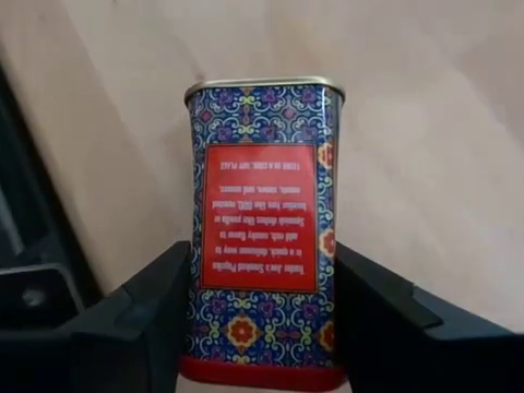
Robot, how far up or down in your own frame do you need to shift to line up with the red paprika tin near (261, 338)? No need to be exact.
8 millimetres down
What's the z-distance of the red paprika tin from the camera?
A) 59 millimetres
B) 87 millimetres
B
